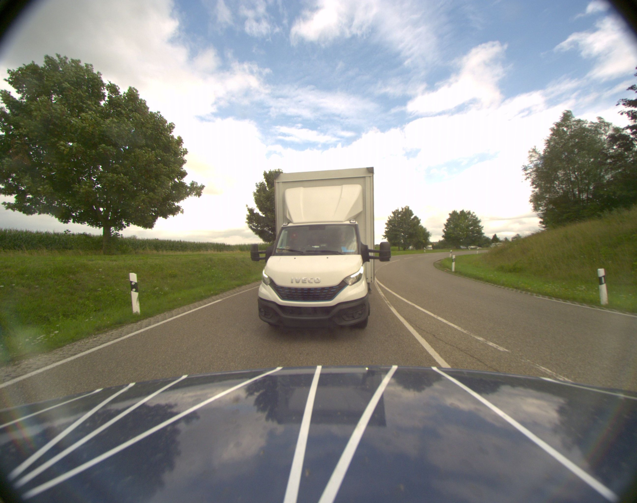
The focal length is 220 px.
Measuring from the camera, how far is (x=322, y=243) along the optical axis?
5303 mm

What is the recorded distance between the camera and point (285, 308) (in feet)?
11.4

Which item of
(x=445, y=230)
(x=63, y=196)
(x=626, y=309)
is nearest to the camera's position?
(x=626, y=309)

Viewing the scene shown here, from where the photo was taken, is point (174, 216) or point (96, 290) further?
point (174, 216)

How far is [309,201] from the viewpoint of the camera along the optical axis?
5.35 meters

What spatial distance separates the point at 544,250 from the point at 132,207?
2512 cm

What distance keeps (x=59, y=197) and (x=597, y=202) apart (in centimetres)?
3520

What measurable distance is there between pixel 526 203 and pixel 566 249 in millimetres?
11312

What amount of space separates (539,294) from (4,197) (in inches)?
980

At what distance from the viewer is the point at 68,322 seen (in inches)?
213

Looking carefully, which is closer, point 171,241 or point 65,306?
point 65,306

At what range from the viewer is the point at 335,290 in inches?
146

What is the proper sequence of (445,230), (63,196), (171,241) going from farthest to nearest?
(445,230) > (171,241) > (63,196)

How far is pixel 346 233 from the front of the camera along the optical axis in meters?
5.50

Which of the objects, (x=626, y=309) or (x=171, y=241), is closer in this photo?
(x=626, y=309)

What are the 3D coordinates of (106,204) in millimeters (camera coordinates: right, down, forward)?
(-12062, -2809, 12657)

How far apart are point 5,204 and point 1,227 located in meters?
10.8

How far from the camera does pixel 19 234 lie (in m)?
16.9

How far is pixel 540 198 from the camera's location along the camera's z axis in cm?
1986

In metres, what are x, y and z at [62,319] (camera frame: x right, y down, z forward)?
(-6.17, 1.57, 5.36)

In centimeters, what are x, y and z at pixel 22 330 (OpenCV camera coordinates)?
(-618, 159, 465)

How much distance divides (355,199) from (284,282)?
2.95 m

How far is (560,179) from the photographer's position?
1810cm
